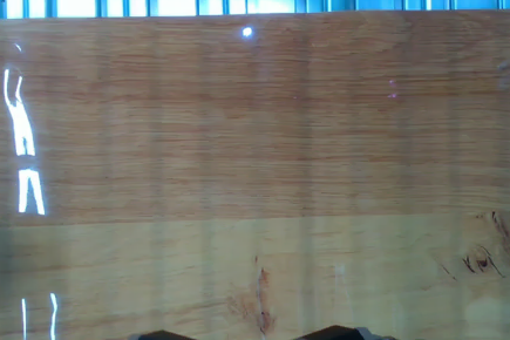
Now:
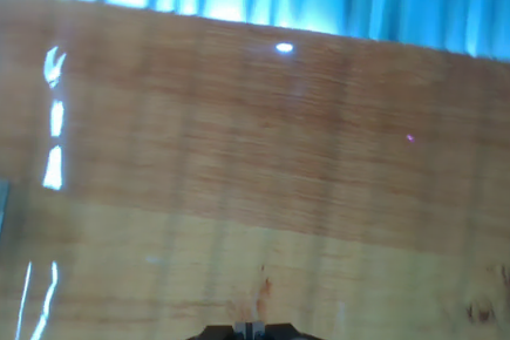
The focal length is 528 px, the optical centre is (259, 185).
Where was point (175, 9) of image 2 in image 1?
[126, 14]
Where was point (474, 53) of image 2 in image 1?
[431, 7]
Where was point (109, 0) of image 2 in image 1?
[58, 15]
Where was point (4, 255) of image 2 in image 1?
out of view
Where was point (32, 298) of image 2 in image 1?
[34, 331]
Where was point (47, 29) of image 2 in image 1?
[0, 54]
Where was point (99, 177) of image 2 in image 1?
[77, 198]
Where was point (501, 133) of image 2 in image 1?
[470, 82]
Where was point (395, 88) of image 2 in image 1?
[358, 56]
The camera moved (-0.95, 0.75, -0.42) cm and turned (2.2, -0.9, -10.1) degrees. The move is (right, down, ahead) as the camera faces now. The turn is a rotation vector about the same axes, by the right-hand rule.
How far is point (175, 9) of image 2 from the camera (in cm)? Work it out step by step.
Same point in image 1: (126, 14)
Lens distortion: small
With the camera's turn undone = (126, 14) rotated by (-2.2, 0.9, 10.1) degrees = (166, 17)
Shift in x = 166 - 175 = -9 px, too small to triangulate
Estimated depth: about 42.9 cm
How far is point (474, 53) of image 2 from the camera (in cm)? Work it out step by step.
Same point in image 1: (431, 7)
Lens distortion: small
With the camera's turn undone = (431, 7) rotated by (-2.2, 0.9, 10.1) degrees = (465, 62)
Shift in x = 465 - 474 = -9 px, too small to triangulate
Estimated depth: about 43.1 cm
